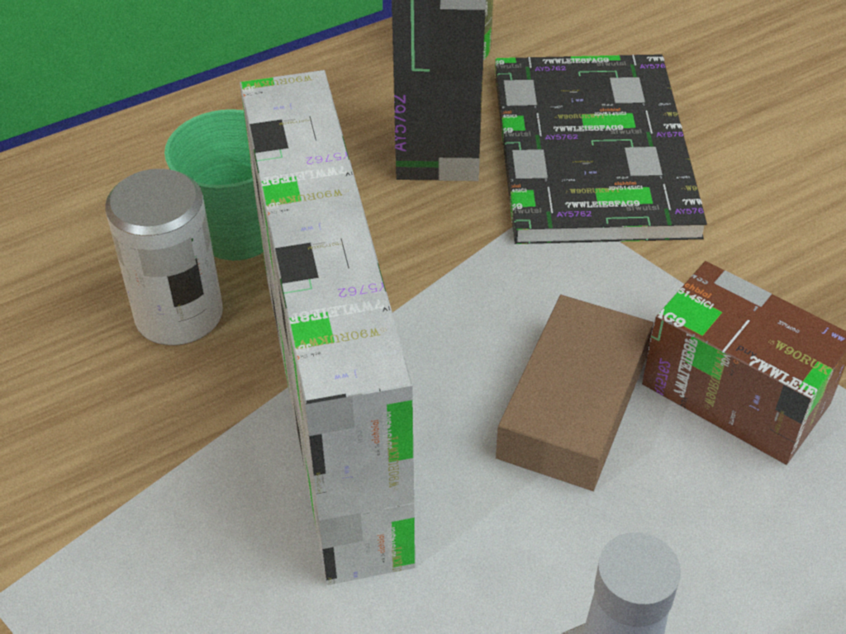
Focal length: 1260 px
<question>Which of the two, the can at (165, 255) or the book at (595, 151), is further from the camera?</question>
<answer>book</answer>
<question>Can you see whether point (591, 24) or the box at (333, 329) is farther from the camera?</question>
<answer>point (591, 24)</answer>
<question>I want to know how far the cup at (221, 162) is from the camera. Report lengths in inches. Leave out the unit.</question>
<answer>39.2</answer>
<question>From this vantage point, how far off is point (422, 198) in inches? Leave out the unit.</question>
<answer>40.7</answer>
<question>Depth reading at point (626, 263) in inches? Leave out the unit.</question>
<answer>38.7</answer>
<question>In this picture, how far from the camera is point (383, 409) in inches? Leave out the unit.</question>
<answer>26.5</answer>
<question>Give me the range from the camera to point (751, 414). Report lengths in inches. Leave out the unit.</question>
<answer>33.3</answer>
